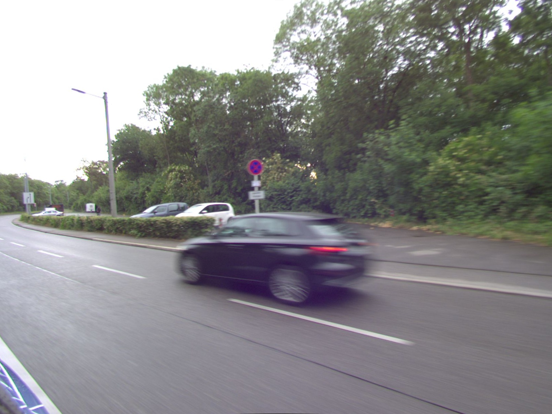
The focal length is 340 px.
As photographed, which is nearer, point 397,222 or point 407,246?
point 407,246

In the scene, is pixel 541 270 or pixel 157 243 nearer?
pixel 541 270

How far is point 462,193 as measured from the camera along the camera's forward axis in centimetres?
1479

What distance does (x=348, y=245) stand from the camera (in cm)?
468

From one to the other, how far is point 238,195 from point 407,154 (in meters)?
23.2

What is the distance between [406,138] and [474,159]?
333cm

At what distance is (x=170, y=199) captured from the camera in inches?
1630

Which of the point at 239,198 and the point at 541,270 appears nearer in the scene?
the point at 541,270

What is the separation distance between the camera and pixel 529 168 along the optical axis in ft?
43.2

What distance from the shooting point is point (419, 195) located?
17.1 metres

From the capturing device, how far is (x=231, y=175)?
36.5m

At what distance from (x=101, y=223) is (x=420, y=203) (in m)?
18.6

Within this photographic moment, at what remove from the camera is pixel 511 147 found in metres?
14.7

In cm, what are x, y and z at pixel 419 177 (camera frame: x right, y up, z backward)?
(712, 143, -1698)

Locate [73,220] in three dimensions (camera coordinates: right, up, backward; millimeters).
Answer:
(-15559, -1028, -26698)

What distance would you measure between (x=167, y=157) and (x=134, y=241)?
38.1 metres

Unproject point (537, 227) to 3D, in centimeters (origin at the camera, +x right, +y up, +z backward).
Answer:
(848, -66, -1104)

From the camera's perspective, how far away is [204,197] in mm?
37348

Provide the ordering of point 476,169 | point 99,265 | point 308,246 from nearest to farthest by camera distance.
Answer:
point 308,246 < point 99,265 < point 476,169

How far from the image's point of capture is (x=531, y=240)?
10.7 m

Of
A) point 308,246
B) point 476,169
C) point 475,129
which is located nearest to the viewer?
point 308,246

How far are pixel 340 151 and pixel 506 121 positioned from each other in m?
9.79

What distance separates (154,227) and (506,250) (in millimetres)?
14277
